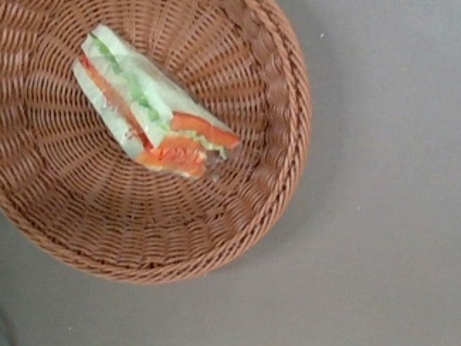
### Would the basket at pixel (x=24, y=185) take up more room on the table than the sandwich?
yes

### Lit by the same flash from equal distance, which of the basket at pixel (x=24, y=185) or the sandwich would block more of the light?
the basket

